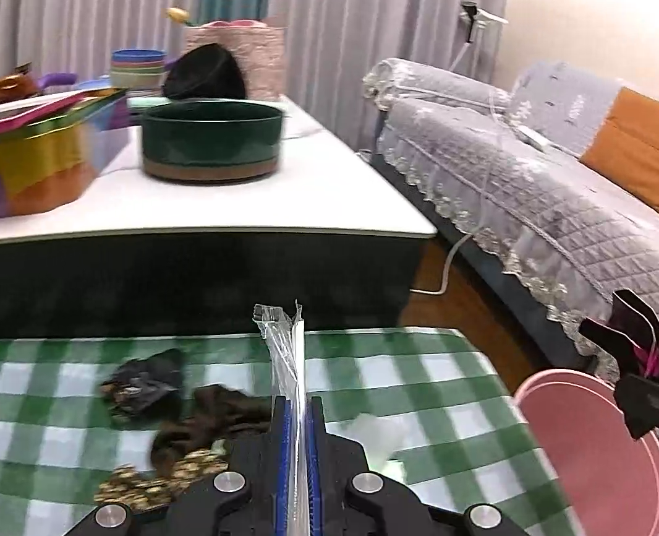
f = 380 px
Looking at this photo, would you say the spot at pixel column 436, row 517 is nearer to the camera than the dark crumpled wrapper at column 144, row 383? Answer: yep
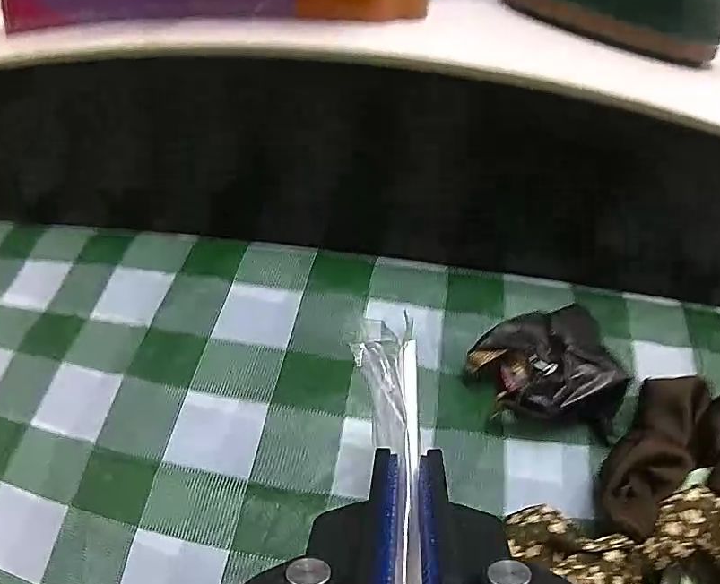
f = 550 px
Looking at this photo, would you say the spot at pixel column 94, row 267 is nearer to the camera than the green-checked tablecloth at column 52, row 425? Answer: nope
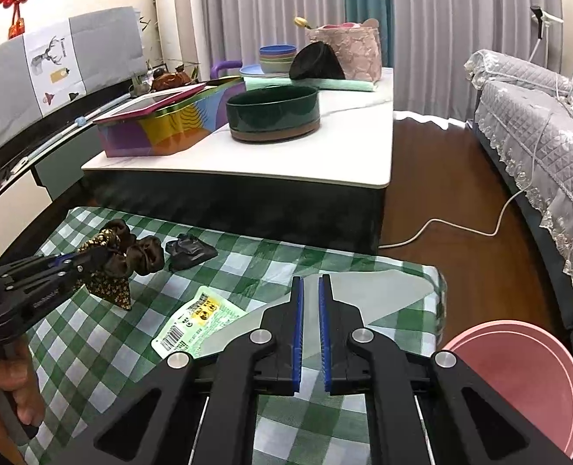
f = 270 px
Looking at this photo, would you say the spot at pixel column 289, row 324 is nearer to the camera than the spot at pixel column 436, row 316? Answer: yep
